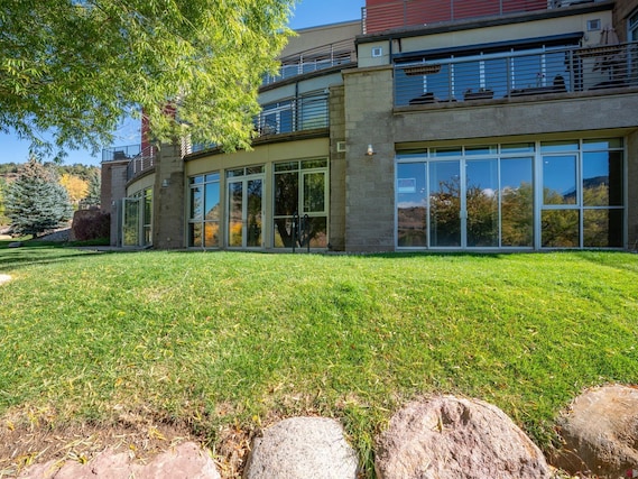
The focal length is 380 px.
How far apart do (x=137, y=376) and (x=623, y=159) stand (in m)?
11.3

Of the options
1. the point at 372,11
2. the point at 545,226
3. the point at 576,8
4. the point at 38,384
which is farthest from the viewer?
the point at 372,11

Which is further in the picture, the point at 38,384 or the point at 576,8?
the point at 576,8

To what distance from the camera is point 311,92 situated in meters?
14.6

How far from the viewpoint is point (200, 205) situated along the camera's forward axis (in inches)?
565

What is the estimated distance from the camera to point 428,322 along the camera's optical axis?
355cm

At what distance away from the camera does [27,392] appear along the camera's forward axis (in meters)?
2.73

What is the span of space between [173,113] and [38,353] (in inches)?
321

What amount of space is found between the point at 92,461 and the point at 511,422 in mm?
2585

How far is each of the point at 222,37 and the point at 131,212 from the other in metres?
15.9

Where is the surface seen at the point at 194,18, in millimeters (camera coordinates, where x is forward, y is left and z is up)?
(5570, 1852, 3282)

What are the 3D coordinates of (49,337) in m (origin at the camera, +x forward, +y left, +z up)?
(3.43, 2.48, -0.90)

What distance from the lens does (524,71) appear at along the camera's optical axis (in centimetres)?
1025

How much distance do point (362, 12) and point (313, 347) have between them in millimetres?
14909

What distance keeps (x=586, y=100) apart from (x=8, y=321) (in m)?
11.5

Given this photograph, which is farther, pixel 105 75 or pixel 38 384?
pixel 105 75

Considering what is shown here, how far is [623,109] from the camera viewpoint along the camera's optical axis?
28.7 feet

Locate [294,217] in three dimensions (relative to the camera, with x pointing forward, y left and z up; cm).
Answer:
(1157, 76, 69)

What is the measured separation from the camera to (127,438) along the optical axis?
240 cm

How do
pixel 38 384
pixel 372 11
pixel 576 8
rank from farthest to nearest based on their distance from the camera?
pixel 372 11 > pixel 576 8 > pixel 38 384

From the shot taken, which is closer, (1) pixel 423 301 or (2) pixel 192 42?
(1) pixel 423 301

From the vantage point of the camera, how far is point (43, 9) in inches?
203

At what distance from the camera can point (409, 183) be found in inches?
402
